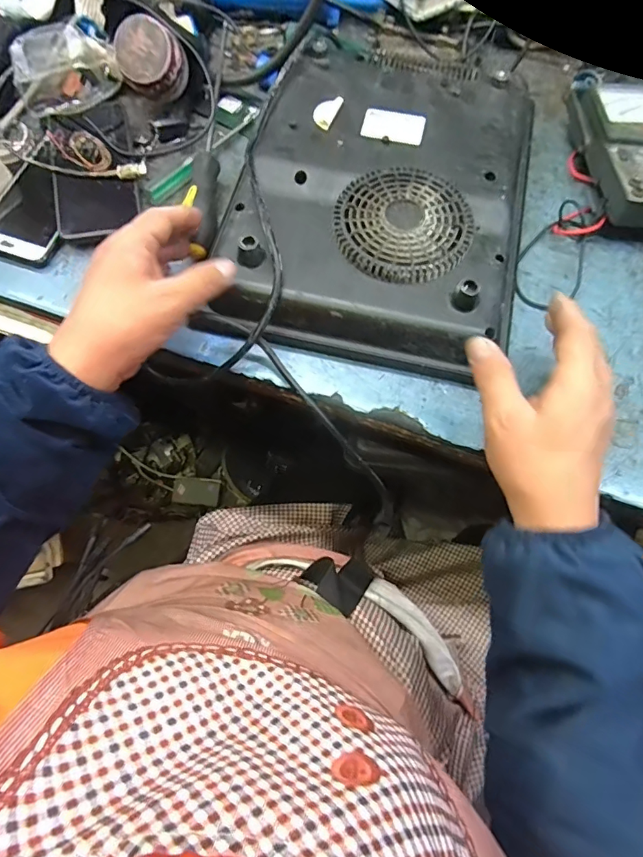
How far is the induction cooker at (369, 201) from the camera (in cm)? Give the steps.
Opposite edges: (391, 55), (353, 358)
True span parallel to the image plane ≈ 28.5 cm
Apparent span = √((391 − 353)² + (358 − 55)²) = 305 px
Focal length ≈ 460 px
Depth = focal length × true span ÷ apparent span = 460 × 28.5 ÷ 305 = 43.0 cm
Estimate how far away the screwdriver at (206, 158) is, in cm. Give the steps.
Opposite edges: (223, 24), (211, 247)
True span parallel to the image plane ≈ 22.3 cm
Apparent span = √((223 − 211)² + (247 − 24)²) = 223 px
Depth = focal length × true span ÷ apparent span = 460 × 22.3 ÷ 223 = 46.0 cm
